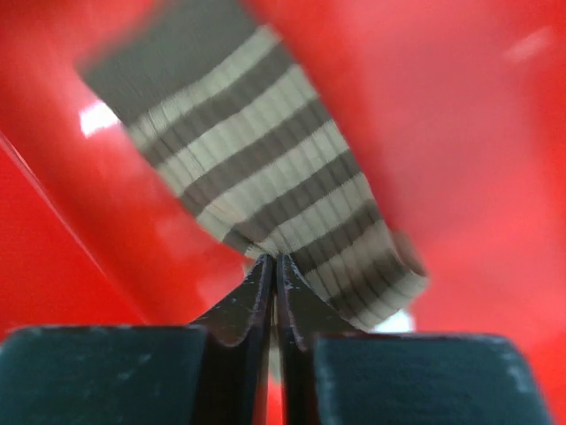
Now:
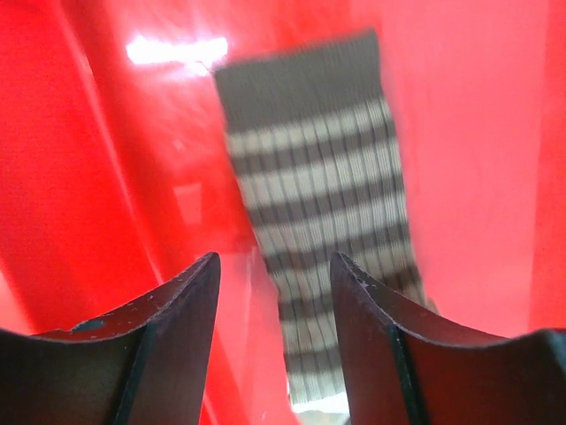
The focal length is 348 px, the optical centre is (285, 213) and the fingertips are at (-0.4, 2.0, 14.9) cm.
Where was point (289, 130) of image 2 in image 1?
[177, 100]
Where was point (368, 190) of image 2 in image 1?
[289, 131]
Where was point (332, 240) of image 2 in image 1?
[271, 197]
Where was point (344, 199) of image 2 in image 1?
[266, 150]
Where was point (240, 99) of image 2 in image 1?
[120, 93]
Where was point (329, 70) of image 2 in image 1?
[194, 22]
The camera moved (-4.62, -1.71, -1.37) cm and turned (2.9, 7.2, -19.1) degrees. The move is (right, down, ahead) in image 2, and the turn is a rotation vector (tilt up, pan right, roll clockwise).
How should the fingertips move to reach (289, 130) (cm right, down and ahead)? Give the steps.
Same point in image 1: (177, 100)
Lens distortion: small
With the camera's turn undone = (177, 100) rotated by (-2.9, -7.2, 19.1) degrees = (172, 78)
Disparity in x = 172 - 289 = -117 px
Pixels from centre = 172 - 285 = -113 px
Depth = (focal length · move right - pixels from centre · move ahead) / disparity = (348 · (-4.62) - (-113) · (-1.37)) / (-117) = (-1607.76 - 154.81) / (-117) = -1762.57 / (-117) = 15.1 cm
Right of the camera = (x - centre x) · depth / focal length = (289 - 285) · 15.1 / 348 = 0.2 cm
Down from the camera = (y - centre y) · depth / focal length = (130 - 213) · 15.1 / 348 = -3.6 cm
Offset = (right, down, depth) - fingertips = (0.2, -3.6, 15.1) - (-0.4, 2.0, 14.9) = (0.6, -5.6, 0.2) cm
Between the fingers? no
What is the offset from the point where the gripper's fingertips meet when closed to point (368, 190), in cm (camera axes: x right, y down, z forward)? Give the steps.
Same point in image 1: (289, 131)
Lens distortion: small
With the camera's turn undone = (289, 131) rotated by (-2.9, -7.2, 19.1) degrees = (270, 148)
Disparity in x = 270 - 368 = -98 px
Pixels from centre = 270 - 285 = -15 px
Depth = (focal length · move right - pixels from centre · move ahead) / disparity = (348 · (-4.62) - (-15) · (-1.37)) / (-98) = (-1607.76 - 20.55) / (-98) = -1628.31 / (-98) = 16.6 cm
Right of the camera = (x - centre x) · depth / focal length = (368 - 285) · 16.6 / 348 = 4.0 cm
Down from the camera = (y - centre y) · depth / focal length = (190 - 213) · 16.6 / 348 = -1.1 cm
Offset = (right, down, depth) - fingertips = (4.0, -1.1, 16.6) - (-0.4, 2.0, 14.9) = (4.4, -3.1, 1.7) cm
Between the fingers? no
